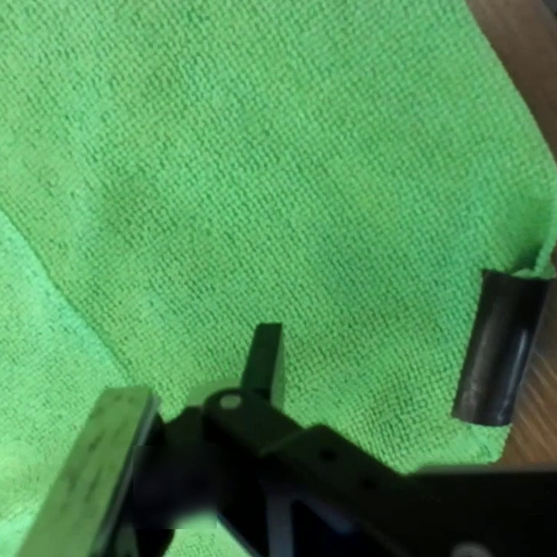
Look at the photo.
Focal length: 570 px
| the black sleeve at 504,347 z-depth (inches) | 6 |
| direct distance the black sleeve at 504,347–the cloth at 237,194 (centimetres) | 9 |
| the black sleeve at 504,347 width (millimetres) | 17 |
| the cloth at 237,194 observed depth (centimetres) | 17 |
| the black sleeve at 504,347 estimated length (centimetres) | 5 |
